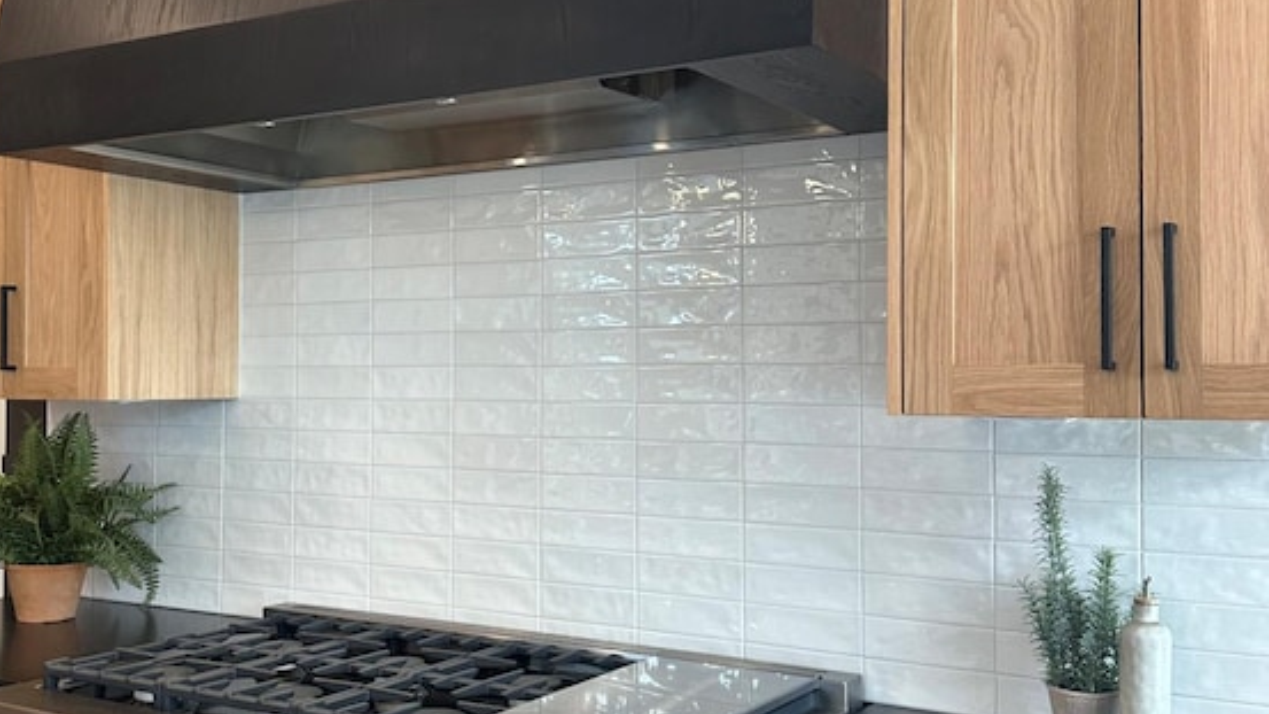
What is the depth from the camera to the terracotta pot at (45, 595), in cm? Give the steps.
Edge pixels: (5, 584), (84, 584)
Physical size across the view ≈ 16.1 cm
Size in the image = 84 - 5 = 79 px
Focal length ≈ 1370 px
Depth = focal length · physical size / size in the image = 1370 · 16.1 / 79 = 279.2 cm
